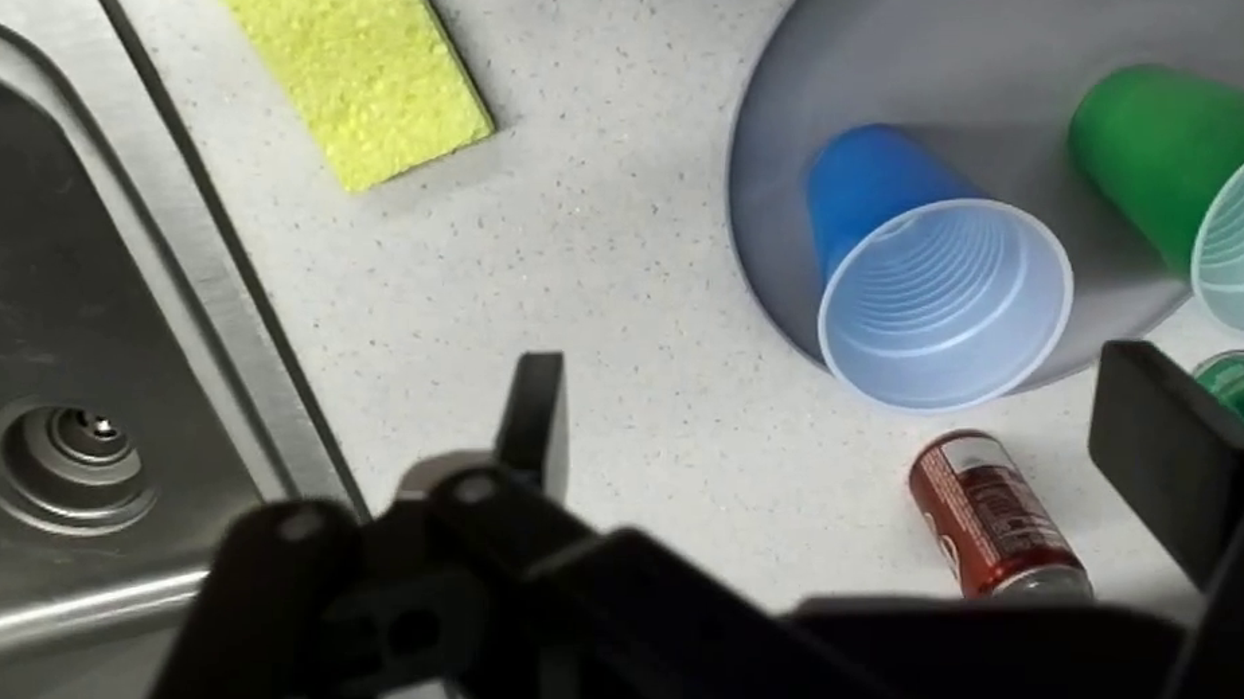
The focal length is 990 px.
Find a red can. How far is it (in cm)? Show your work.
Location: (995, 515)
Edge pixels: (950, 560), (1042, 502)
Apparent size = sqrt((1042 - 950)^2 + (560 - 502)^2) = 109 px
Physical size: about 5.6 cm
Distance = focal length * physical size / apparent size = 990 * 5.6 / 109 = 50.9 cm
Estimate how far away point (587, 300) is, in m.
0.48
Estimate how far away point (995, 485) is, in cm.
51.4
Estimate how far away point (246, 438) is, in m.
0.50
